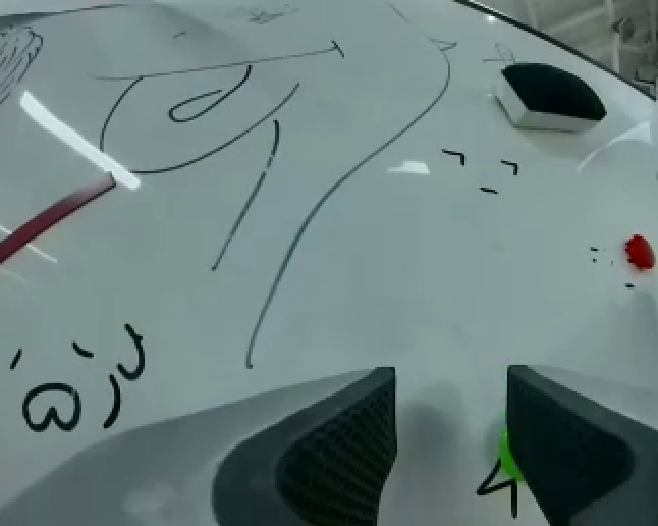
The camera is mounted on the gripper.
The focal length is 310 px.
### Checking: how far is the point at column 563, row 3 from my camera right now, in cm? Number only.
121.4

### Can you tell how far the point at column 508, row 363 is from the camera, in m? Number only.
0.125

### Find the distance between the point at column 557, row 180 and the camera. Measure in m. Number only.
0.179

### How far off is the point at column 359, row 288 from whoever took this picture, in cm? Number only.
13.7

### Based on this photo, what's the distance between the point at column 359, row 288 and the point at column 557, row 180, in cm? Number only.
17.3

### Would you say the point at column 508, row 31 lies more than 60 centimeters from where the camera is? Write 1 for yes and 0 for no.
0

